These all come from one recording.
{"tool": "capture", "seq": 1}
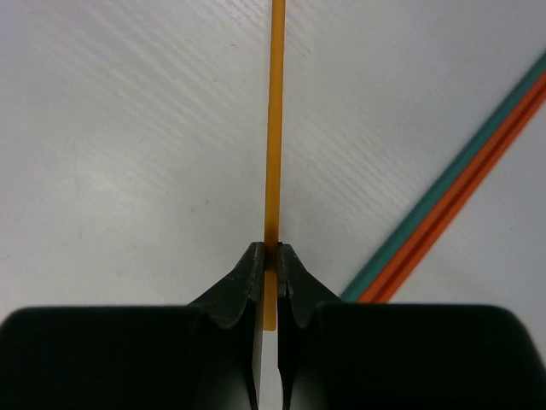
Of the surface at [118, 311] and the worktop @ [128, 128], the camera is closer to the surface at [118, 311].
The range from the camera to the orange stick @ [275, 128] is 15 cm.
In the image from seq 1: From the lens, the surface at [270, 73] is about 15 cm away.
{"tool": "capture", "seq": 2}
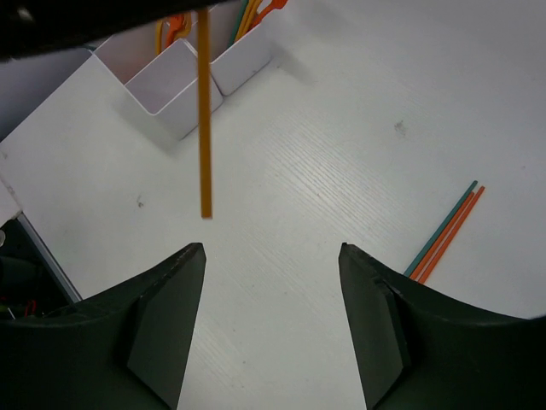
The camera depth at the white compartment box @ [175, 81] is 45 cm.
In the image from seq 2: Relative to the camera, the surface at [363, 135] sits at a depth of 42 cm.
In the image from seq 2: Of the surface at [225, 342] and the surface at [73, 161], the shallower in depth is the surface at [225, 342].
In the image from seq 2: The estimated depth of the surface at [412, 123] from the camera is 41 cm.
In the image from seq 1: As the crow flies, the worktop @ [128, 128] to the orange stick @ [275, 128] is 7 cm.
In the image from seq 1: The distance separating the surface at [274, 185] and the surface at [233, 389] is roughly 10 cm.
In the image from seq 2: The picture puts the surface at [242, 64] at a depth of 45 cm.
